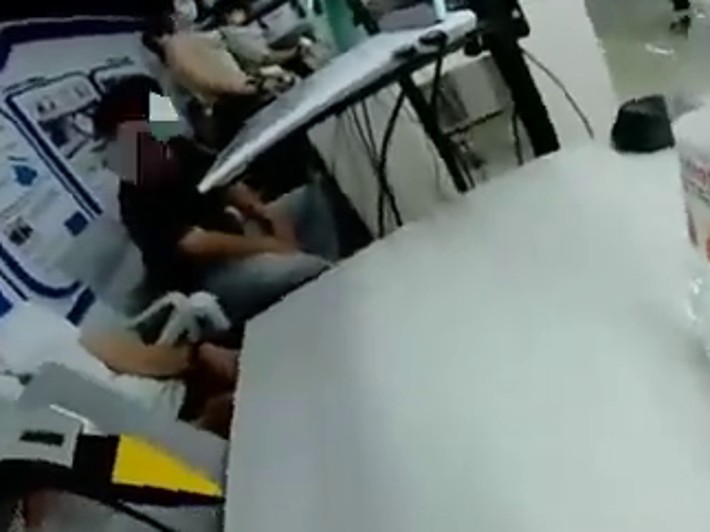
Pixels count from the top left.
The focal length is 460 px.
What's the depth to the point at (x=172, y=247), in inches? about 52.8 in
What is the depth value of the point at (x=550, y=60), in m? about 1.585 m
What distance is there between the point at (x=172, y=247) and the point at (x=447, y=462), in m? about 1.294 m
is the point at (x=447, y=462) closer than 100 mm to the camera no
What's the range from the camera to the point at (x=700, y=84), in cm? about 10.5 cm
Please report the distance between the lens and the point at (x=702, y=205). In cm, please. about 12.4 cm
